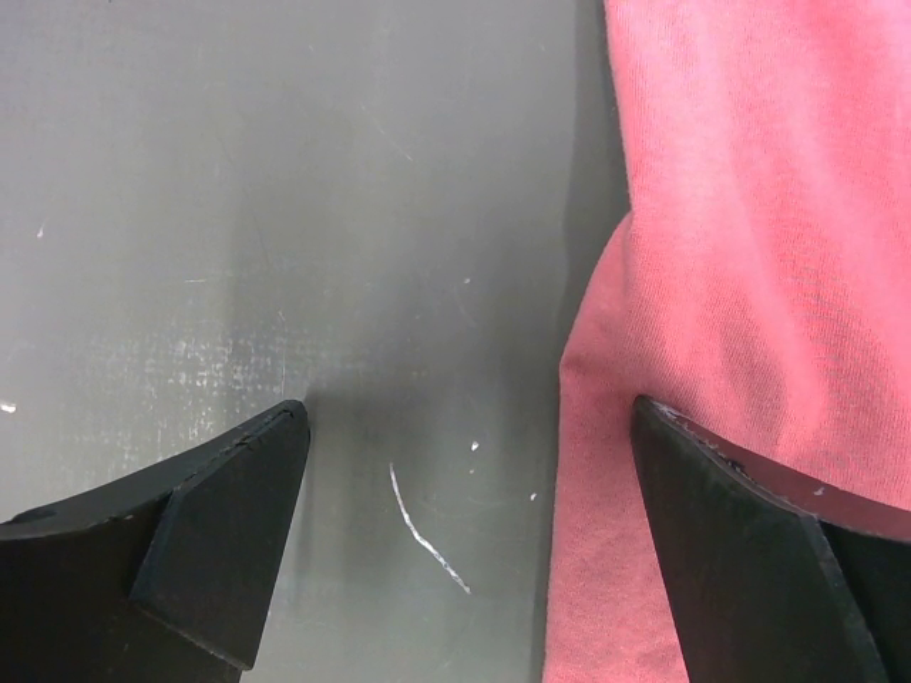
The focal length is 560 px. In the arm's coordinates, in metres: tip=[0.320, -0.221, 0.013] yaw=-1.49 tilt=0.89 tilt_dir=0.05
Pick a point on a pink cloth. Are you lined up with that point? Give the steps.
Pink cloth: at (748, 299)
Going straight down, the gripper lands at: (466, 413)
Gap right in the picture ≈ 0.071 m
Gap up in the picture ≈ 0.029 m
Picture right, in the arm's axes = (cos(yaw), sin(yaw)) = (cos(-1.49), sin(-1.49)) = (0.081, -0.997)
Picture up, in the arm's axes = (-sin(yaw), cos(yaw)) = (0.997, 0.081)
Move = gap right * picture right + gap up * picture up = 0.071 * (0.081, -0.997) + 0.029 * (0.997, 0.081) = (0.035, -0.068) m
Goal = tip + move = (0.320, -0.221) + (0.035, -0.068) = (0.355, -0.289) m
Length of the move = sqrt(0.035^2 + (-0.068)^2) = 0.076 m
Lined up (within 0.02 m)? 0.076 >= 0.02, so no
